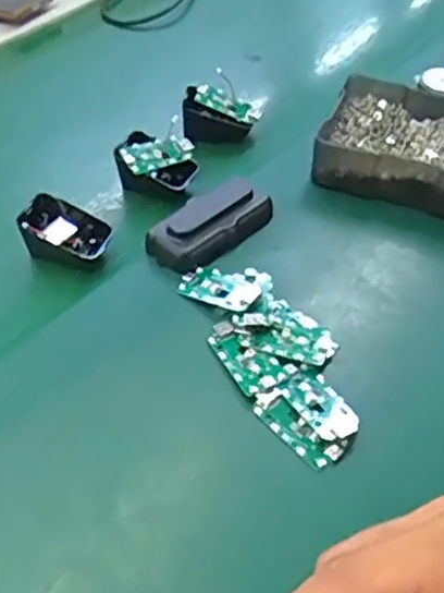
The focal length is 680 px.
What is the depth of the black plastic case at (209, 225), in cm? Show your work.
Edges: (159, 264), (259, 191)
True size ≈ 9.8 cm
Size in pixels = √((259 − 159)² + (264 − 191)²) = 124 px
Distance from the camera = focal length × true size / size in pixels = 680 × 9.8 / 124 = 53.7 cm
